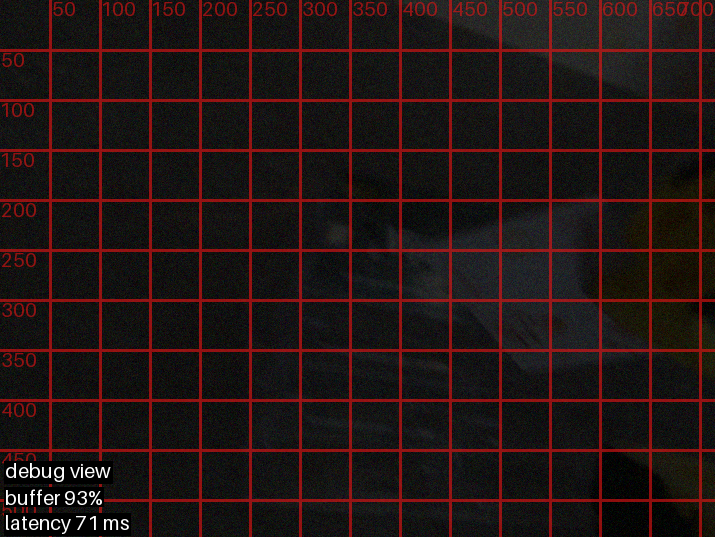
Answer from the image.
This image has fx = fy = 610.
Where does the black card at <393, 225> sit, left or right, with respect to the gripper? right
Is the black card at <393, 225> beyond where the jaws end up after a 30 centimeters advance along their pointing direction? No
